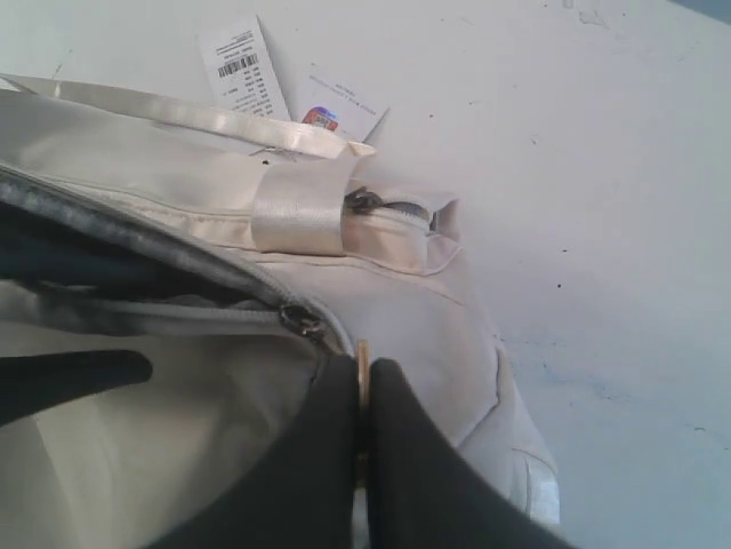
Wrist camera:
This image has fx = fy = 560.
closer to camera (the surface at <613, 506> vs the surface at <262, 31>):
surface at <613, 506>
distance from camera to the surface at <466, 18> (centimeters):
39.8
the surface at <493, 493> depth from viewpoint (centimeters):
7.3
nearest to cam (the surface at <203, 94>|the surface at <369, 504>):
surface at <369, 504>
